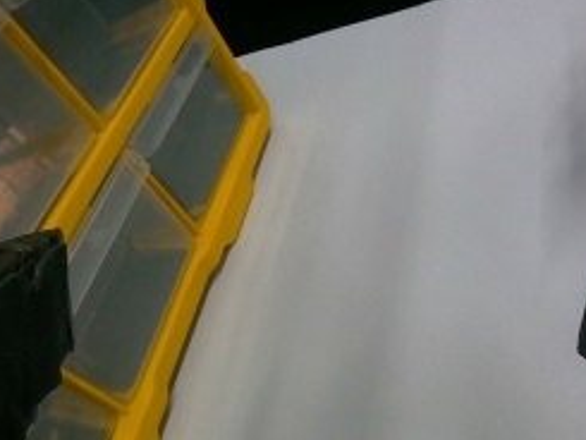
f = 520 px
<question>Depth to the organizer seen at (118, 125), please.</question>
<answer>The camera is separated from the organizer seen at (118, 125) by 28.4 cm.</answer>
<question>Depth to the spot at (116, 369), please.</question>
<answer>The camera is separated from the spot at (116, 369) by 26.9 cm.</answer>
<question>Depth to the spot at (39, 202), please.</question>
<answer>The camera is separated from the spot at (39, 202) by 24.2 cm.</answer>
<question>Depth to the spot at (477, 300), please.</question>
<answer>The camera is separated from the spot at (477, 300) by 25.6 cm.</answer>
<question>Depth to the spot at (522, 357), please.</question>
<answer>The camera is separated from the spot at (522, 357) by 23.0 cm.</answer>
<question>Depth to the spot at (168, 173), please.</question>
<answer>The camera is separated from the spot at (168, 173) by 32.0 cm.</answer>
